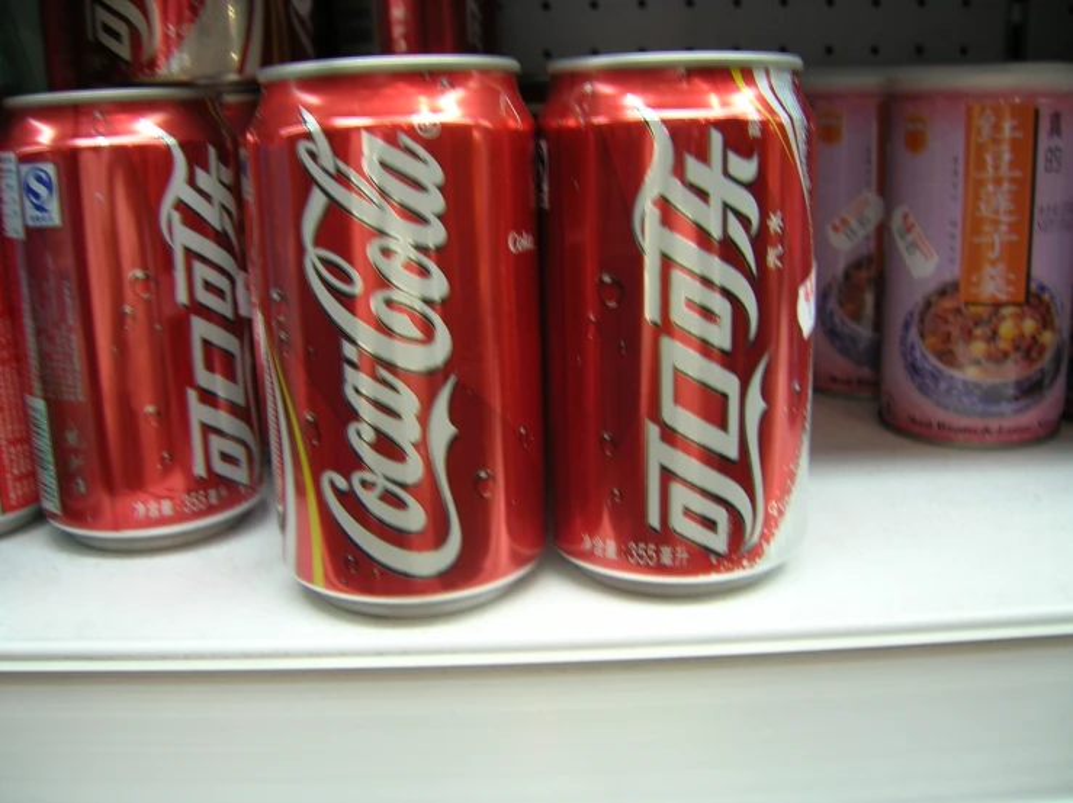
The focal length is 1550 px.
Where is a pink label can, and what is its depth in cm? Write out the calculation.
Location: (850, 227)
Endpoints: (850, 70), (850, 392)
Apparent span = 392 − 70 = 322 px
True span ≈ 10.5 cm
Distance = focal length × true span / apparent span = 1550 × 10.5 / 322 = 50.5 cm
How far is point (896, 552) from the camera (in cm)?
38.0
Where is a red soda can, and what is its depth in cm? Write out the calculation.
Location: (404, 327)
Endpoints: (386, 57), (417, 614)
Apparent span = √((417 − 386)² + (614 − 57)²) = 558 px
True span ≈ 12.2 cm
Distance = focal length × true span / apparent span = 1550 × 12.2 / 558 = 33.9 cm
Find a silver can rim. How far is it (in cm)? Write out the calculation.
Location: (385, 64)
Endpoints: (257, 73), (516, 61)
Apparent span = √((516 − 257)² + (73 − 61)²) = 259 px
True span ≈ 5.5 cm
Distance = focal length × true span / apparent span = 1550 × 5.5 / 259 = 32.9 cm
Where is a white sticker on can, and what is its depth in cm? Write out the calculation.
Location: (808, 304)
Endpoints: (805, 339), (812, 263)
Apparent span = √((812 − 805)² + (339 − 263)²) = 76 px
True span ≈ 1.7 cm
Distance = focal length × true span / apparent span = 1550 × 1.7 / 76 = 34.7 cm
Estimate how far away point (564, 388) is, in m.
0.36
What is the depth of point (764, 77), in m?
0.34
